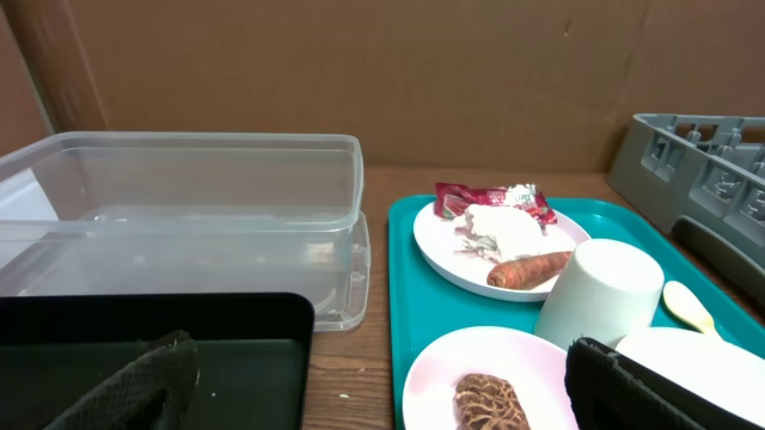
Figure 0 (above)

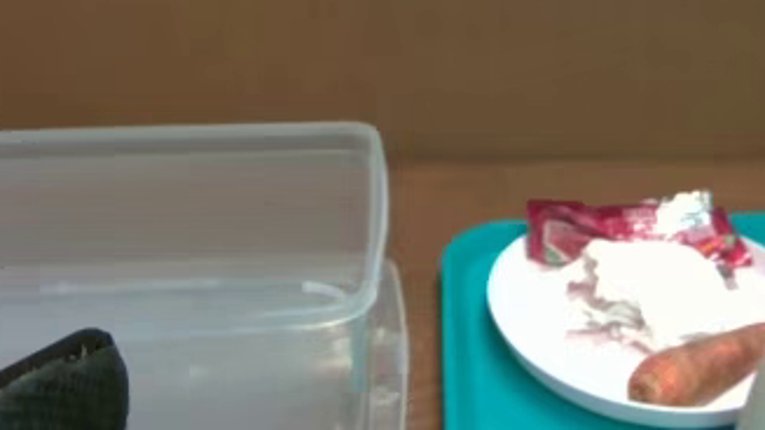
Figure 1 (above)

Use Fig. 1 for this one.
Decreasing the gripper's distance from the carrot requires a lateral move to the right.
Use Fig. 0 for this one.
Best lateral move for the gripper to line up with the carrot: right.
